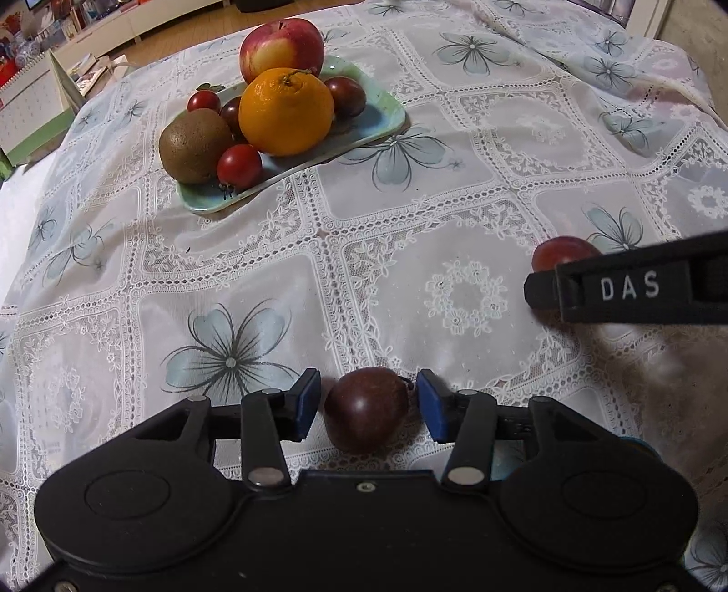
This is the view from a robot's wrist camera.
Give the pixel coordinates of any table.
(x=410, y=237)
